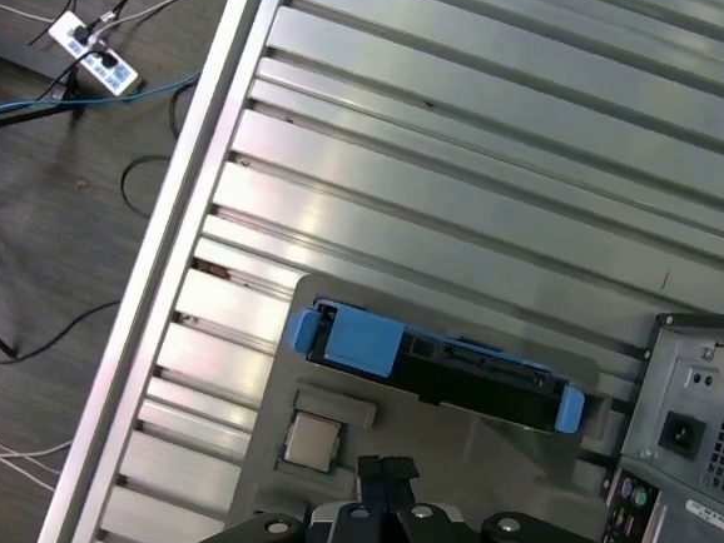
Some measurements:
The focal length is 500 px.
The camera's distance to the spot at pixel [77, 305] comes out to 115.7 centimeters.
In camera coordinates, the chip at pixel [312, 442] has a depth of 32.3 centimeters.
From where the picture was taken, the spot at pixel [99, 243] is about 116.9 centimeters away.
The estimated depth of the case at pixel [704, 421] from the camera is 29.5 centimeters.
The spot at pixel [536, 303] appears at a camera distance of 35.1 centimeters.
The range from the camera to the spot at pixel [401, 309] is 34.5 centimeters.
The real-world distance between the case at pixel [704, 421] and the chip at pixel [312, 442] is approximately 23.9 centimeters.
